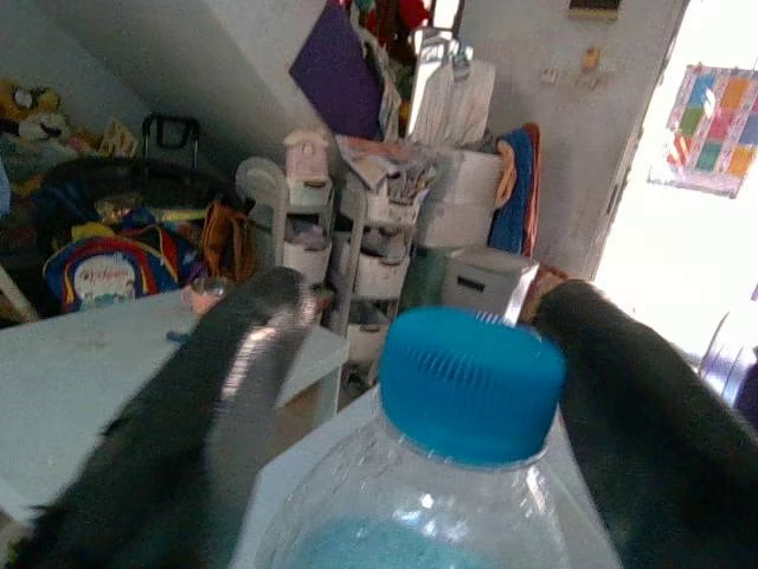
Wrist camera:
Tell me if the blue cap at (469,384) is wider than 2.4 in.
no
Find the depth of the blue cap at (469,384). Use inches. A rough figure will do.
Roughly 3 in from the viewpoint.
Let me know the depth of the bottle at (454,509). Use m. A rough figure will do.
The depth is 0.08 m.
